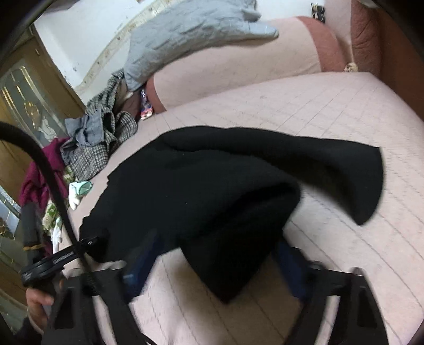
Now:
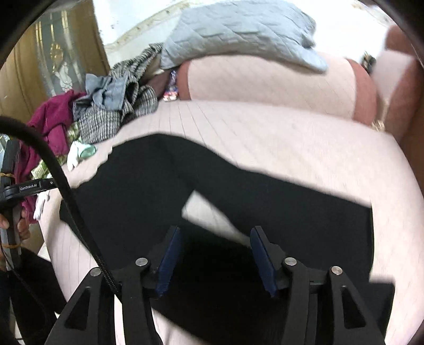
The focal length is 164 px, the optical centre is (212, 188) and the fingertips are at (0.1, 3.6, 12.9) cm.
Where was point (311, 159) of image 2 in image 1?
[286, 121]
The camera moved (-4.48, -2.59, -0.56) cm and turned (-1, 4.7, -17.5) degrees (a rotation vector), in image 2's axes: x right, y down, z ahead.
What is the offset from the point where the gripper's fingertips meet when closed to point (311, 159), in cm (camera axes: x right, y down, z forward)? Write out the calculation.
In image 1: (286, 121)
Lens distortion: too large to triangulate
Estimated depth ≈ 24.2 cm
Right of the camera ≈ 16.9 cm
Down from the camera ≈ -5.0 cm
From the fingertips = (right, down, depth) - fingertips = (16.9, -5.0, 24.2) - (0.1, 3.6, 12.9) = (16.8, -8.6, 11.3) cm
Would closing now pinch that exact spot? no
